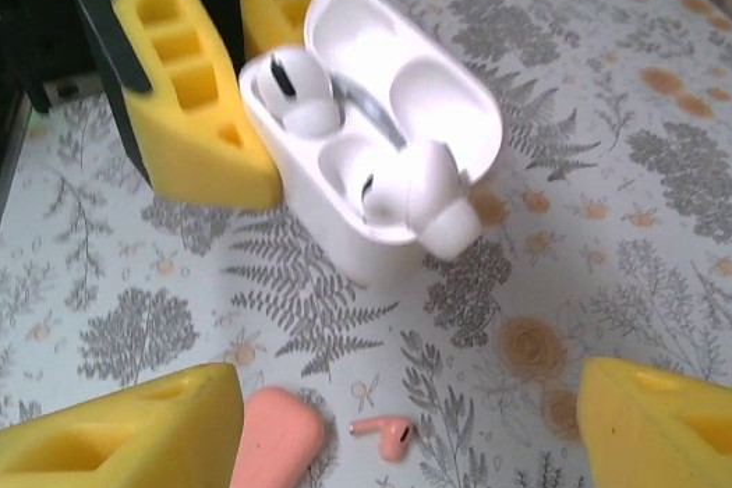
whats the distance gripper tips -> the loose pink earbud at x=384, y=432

20.4 centimetres.

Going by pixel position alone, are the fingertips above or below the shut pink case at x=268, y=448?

Above.

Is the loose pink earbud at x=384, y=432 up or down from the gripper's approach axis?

Down.

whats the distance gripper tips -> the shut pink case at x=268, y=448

20.0 centimetres.

